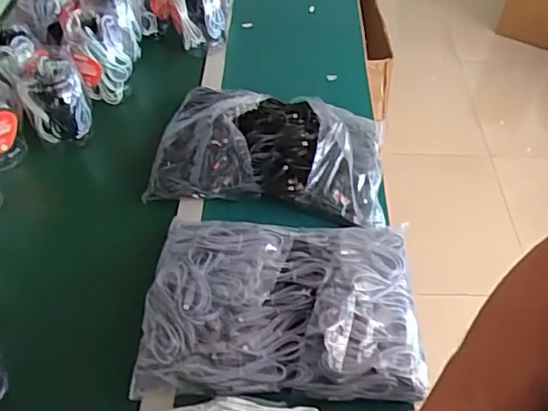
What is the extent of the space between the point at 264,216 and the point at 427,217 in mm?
1172

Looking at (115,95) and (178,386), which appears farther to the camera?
(115,95)

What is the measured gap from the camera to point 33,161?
940 mm

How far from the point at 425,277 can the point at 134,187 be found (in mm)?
1150

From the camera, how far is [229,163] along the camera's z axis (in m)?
0.85

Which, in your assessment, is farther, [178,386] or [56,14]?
[56,14]

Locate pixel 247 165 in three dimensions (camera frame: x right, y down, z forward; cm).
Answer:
(-4.0, -6.2, 85.1)

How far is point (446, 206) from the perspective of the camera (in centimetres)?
192.6

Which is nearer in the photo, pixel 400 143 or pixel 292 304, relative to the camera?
pixel 292 304

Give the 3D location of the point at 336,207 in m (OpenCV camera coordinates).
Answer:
(0.096, 0.003, 0.840)

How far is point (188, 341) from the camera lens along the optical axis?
0.68m

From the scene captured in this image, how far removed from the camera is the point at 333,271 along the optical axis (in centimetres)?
72.7

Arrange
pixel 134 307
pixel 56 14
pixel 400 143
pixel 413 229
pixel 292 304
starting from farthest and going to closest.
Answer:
pixel 400 143 → pixel 413 229 → pixel 56 14 → pixel 134 307 → pixel 292 304

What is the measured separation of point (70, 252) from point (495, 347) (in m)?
0.75

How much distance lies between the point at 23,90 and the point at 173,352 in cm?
49.6

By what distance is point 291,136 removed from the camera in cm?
89.7

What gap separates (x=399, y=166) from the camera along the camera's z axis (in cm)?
203.9

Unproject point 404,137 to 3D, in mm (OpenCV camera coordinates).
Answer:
(520, -271, 2153)

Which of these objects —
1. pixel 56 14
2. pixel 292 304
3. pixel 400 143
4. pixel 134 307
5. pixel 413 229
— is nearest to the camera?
pixel 292 304

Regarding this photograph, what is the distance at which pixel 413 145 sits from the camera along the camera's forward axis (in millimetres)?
2100

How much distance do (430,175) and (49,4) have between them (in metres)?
1.43

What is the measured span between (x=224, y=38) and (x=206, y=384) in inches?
28.85

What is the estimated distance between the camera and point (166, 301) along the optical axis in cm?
70.5
